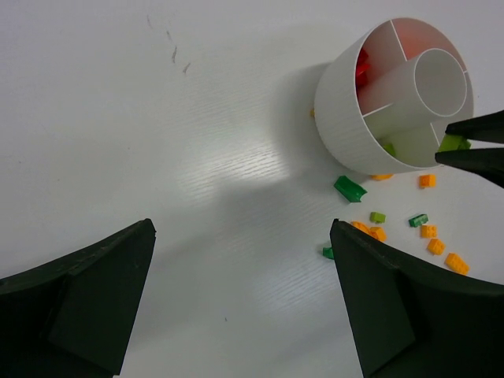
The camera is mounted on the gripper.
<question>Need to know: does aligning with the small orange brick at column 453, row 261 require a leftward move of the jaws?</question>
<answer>no</answer>
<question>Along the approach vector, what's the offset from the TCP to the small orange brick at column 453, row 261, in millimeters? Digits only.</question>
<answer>103</answer>
